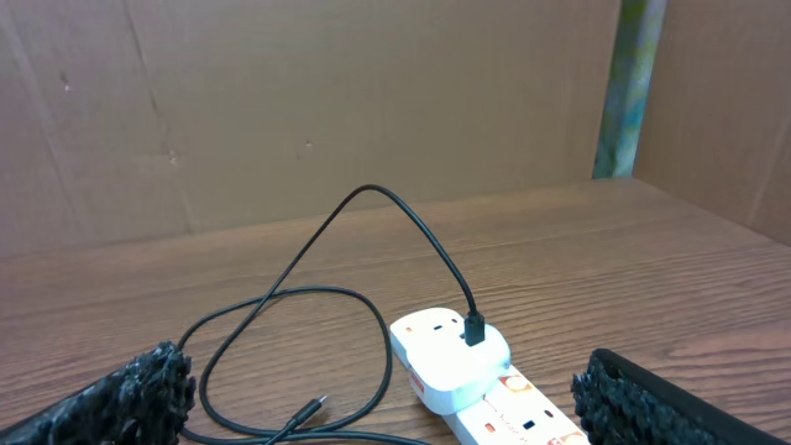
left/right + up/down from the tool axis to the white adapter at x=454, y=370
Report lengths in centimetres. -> 4.0 centimetres to the right / 12.7 centimetres down
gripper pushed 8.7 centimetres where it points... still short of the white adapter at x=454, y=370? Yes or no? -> Yes
